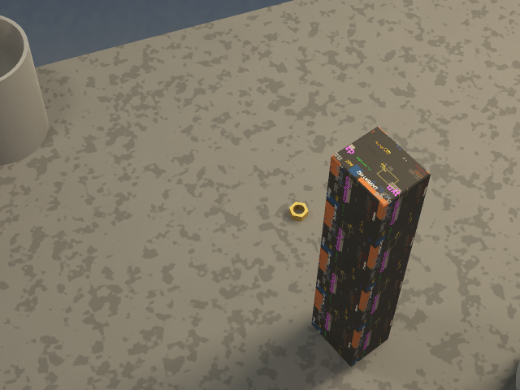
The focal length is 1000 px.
Question: Less than 260 millimeters from the camera: is that where the box located at (366, 242) is? (yes/no)
Answer: No

Question: Who's closer to the camera, point (378, 322) or the nut located at (301, 207)?
Answer: That's point (378, 322).

Question: Camera-to-point (21, 127) range? Report lengths in millimetres.
Answer: I'd say 765 millimeters.

Question: Depth reading at point (334, 344)? Report lengths in millimetres.
Answer: Estimated at 694 millimeters.

Question: Say which is nearer to the lens: point (405, 162) or point (383, 295).
Answer: Point (405, 162), by the look of it.

Question: Tell me whether point (45, 110) is closer to the camera than point (387, 247). (yes/no)
Answer: No

Question: How far off is the nut located at (301, 207) from the box located at (366, 242)? Report lengths in millimetres.
Answer: They're about 199 millimeters apart.

